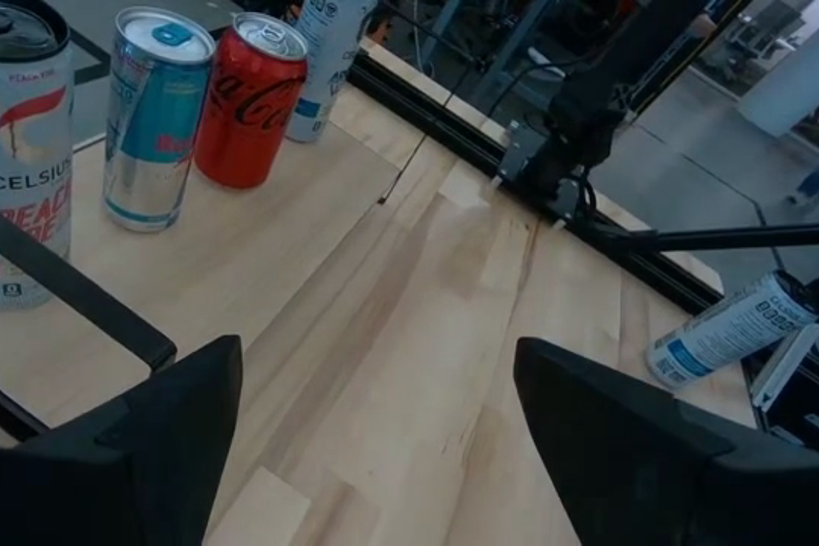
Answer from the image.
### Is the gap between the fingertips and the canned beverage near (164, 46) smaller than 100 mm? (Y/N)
N

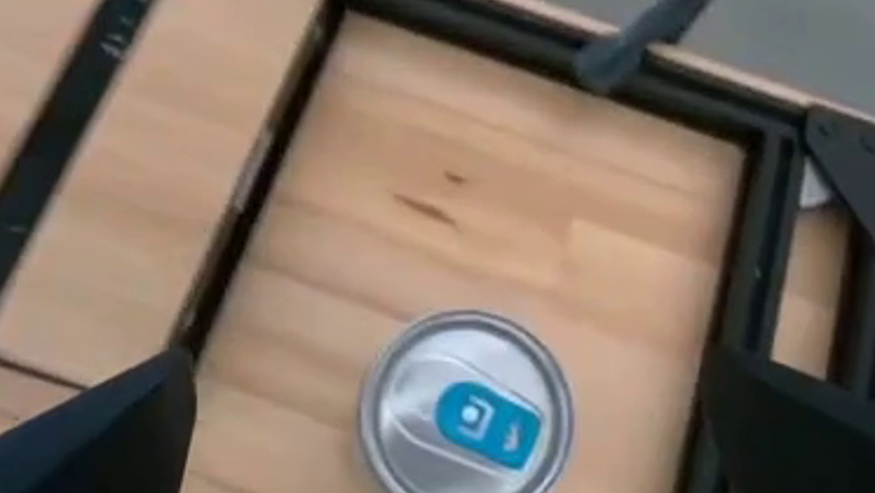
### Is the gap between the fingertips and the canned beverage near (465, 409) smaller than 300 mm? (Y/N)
Y

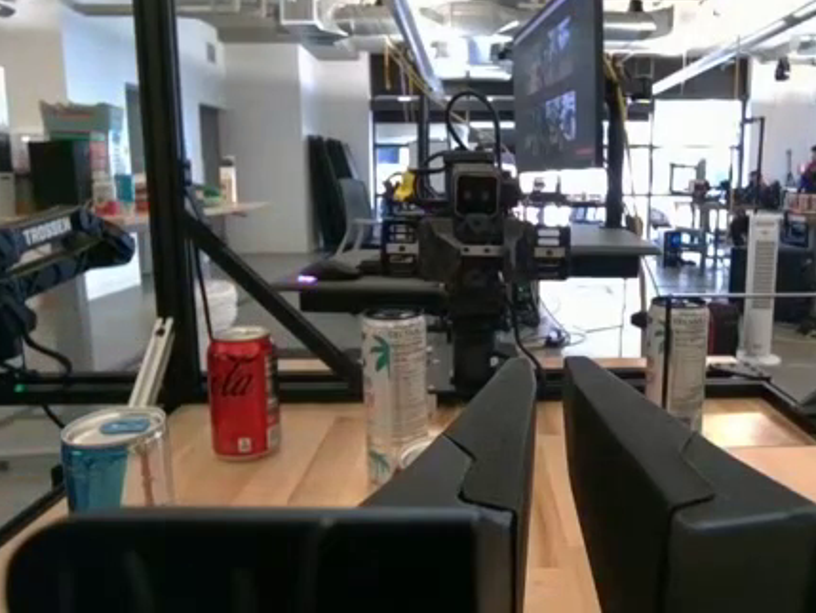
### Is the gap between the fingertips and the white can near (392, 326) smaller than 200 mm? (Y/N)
N

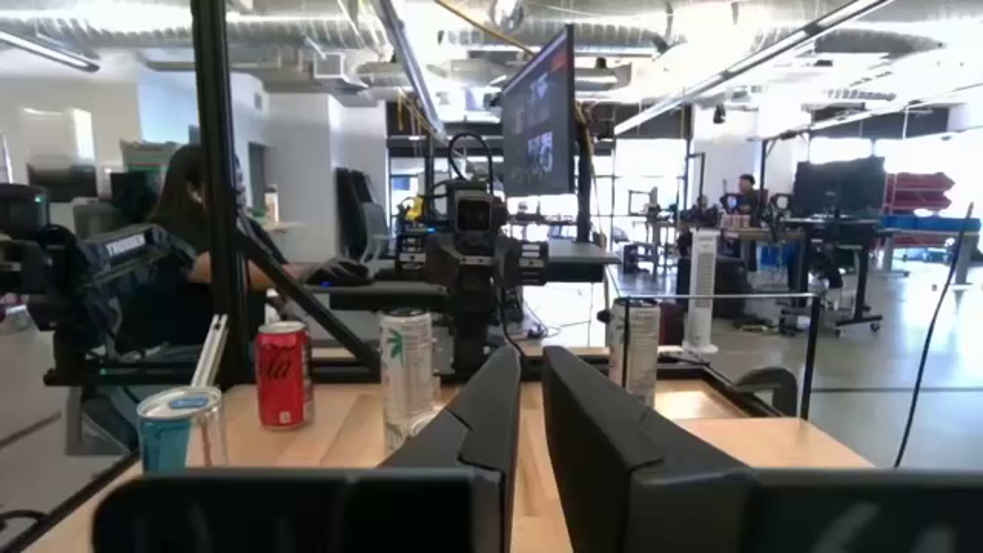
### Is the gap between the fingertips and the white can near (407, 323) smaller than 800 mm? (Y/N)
Y

